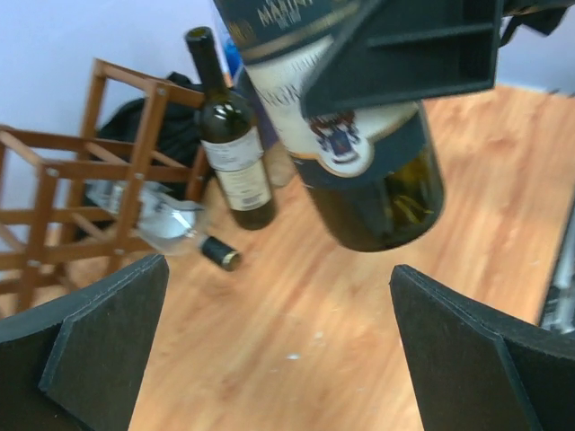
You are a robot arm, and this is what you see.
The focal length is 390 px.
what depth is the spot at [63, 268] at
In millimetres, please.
Roughly 572 mm.
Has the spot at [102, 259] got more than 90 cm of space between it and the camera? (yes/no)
No.
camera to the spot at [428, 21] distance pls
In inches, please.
Roughly 6.0 in.
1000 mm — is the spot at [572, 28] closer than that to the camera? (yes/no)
Yes.
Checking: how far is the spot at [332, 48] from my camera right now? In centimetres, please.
Roughly 15.1 cm.
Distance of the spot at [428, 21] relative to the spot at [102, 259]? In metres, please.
Roughly 0.581 m.
